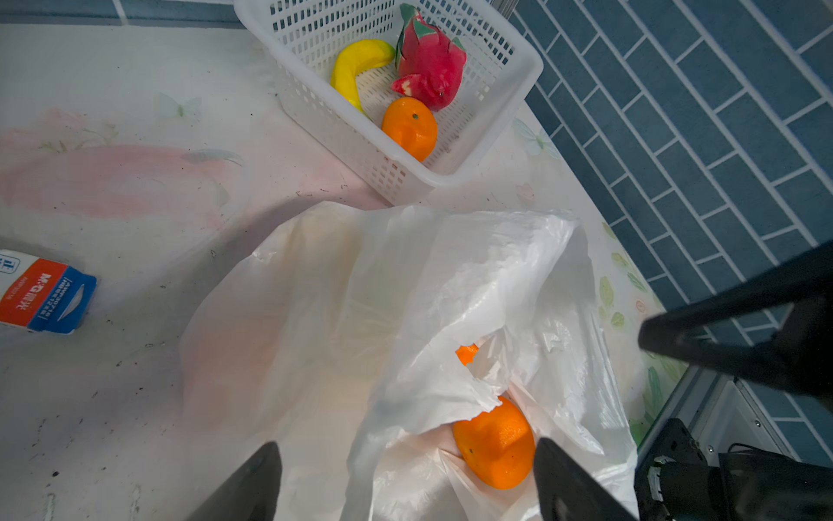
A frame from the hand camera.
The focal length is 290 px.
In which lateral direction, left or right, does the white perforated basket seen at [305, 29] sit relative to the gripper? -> Confirmed: left.
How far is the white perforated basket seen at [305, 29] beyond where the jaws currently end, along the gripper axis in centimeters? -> 36.0 cm more.
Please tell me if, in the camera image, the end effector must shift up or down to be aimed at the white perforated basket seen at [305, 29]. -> Move up in the image.
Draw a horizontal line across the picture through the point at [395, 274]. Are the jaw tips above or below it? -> The jaw tips appear below the point at [395, 274] in the picture.
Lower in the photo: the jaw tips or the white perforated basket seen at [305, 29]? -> In the photo, the jaw tips appear lower than the white perforated basket seen at [305, 29].
